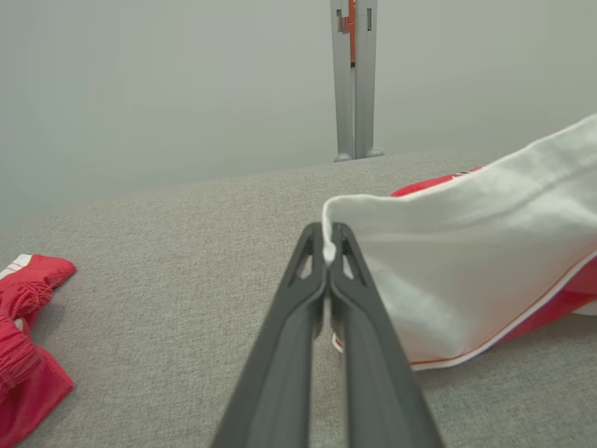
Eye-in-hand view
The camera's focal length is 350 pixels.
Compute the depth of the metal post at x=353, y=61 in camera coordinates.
25.0 in
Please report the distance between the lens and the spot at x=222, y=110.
25.6 in
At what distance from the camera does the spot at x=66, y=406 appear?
7.6 in
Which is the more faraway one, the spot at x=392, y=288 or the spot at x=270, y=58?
the spot at x=270, y=58
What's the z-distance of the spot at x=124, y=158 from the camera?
26.6 in
